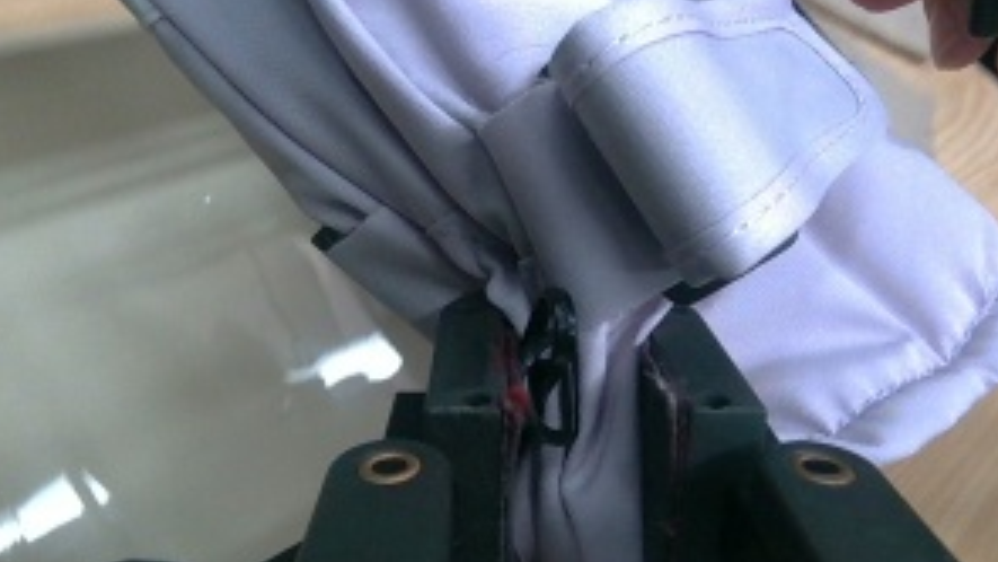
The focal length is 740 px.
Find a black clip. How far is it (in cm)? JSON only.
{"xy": [549, 336], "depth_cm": 9.1}
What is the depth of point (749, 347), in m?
0.132
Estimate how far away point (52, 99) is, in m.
0.273
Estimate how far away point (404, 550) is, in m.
0.061
